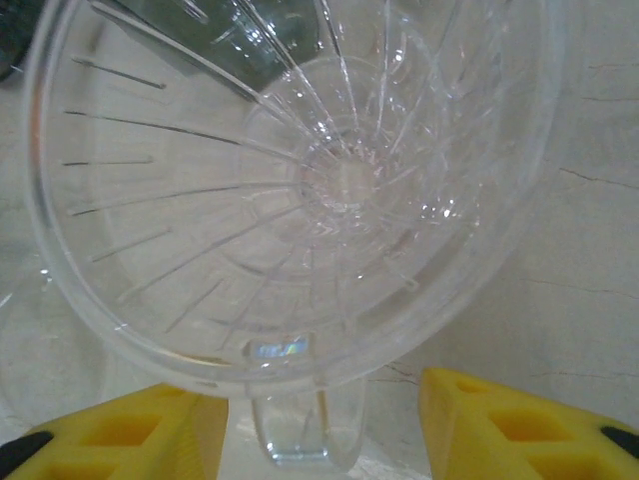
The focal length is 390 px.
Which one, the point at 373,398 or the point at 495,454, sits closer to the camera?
the point at 495,454

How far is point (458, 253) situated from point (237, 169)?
9.2cm

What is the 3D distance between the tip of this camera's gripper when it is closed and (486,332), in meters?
0.062

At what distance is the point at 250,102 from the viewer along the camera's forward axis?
0.531 feet

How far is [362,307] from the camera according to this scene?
0.136m

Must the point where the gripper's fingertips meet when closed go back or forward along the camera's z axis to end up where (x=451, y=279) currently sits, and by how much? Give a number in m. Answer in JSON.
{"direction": "forward", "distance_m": 0.035}

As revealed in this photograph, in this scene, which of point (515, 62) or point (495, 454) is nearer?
point (495, 454)

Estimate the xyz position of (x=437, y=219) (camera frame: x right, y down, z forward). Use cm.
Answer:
(4.1, -0.7, 13.2)

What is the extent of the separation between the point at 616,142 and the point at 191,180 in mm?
153

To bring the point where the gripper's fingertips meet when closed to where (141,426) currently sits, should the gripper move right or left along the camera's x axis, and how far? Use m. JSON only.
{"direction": "left", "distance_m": 0.033}

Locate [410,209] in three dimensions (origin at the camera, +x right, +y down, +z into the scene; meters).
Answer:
(0.033, -0.011, 0.136)

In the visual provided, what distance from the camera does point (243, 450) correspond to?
5.95 inches

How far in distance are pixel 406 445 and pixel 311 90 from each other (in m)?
0.133

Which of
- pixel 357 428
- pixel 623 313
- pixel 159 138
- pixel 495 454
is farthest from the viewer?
pixel 159 138

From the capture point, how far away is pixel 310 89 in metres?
0.153

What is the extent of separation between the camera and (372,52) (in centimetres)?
14.5

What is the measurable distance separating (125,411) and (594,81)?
0.498 feet

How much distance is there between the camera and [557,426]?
0.065 meters

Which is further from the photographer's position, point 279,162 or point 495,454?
point 279,162

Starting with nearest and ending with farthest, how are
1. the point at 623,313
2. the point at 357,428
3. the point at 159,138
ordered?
the point at 623,313
the point at 357,428
the point at 159,138

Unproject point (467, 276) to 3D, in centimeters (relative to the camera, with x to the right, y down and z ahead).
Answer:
(4.9, 1.1, 12.7)

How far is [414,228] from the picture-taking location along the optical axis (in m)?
0.135

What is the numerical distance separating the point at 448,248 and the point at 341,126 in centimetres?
5.9

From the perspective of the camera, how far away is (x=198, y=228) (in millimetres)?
166

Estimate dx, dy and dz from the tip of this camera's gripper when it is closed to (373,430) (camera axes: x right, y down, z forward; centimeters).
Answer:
(1.9, 3.0, 4.1)

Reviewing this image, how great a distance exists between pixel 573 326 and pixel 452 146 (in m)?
0.067

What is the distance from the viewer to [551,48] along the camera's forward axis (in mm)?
123
